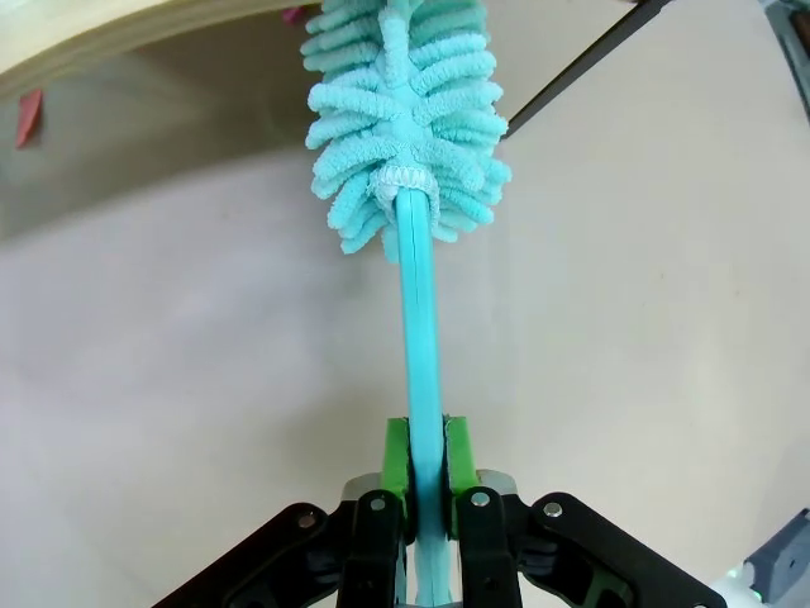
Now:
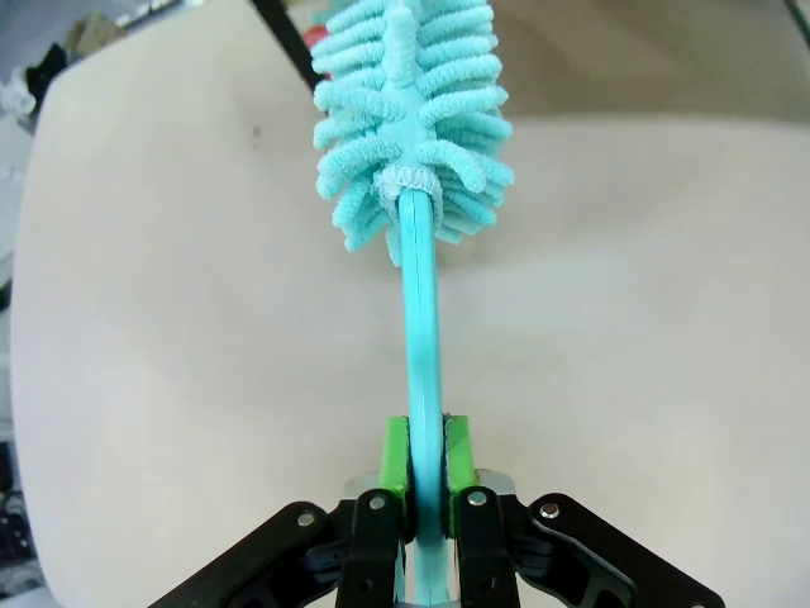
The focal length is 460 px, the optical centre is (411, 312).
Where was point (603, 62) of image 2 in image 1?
[100, 125]
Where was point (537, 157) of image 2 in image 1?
[30, 273]
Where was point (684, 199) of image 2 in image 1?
[176, 287]
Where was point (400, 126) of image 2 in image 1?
moved
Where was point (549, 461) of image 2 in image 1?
[109, 569]
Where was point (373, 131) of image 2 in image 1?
moved
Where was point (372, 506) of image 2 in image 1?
on the gripper
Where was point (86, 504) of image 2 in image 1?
out of view
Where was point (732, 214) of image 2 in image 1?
[244, 291]
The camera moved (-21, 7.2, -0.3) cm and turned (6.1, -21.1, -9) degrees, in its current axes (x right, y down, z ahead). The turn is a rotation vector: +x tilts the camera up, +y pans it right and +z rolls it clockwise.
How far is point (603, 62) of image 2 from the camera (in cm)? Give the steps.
Match in image 1: (100, 125)
Lens distortion: too large to triangulate
Estimated depth ≈ 27.1 cm
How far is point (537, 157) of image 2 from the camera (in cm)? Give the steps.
Match in image 1: (30, 273)
Lens distortion: too large to triangulate
Estimated depth ≈ 27.3 cm
